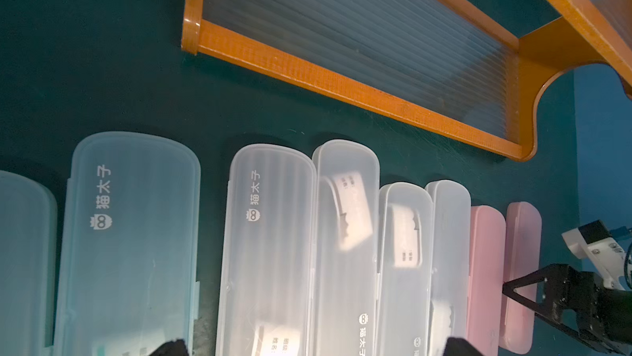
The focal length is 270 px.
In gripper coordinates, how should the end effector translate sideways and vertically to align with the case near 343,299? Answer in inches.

1.0 inches to the right; 4.5 inches down.

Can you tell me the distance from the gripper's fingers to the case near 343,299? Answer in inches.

~6.5 inches.

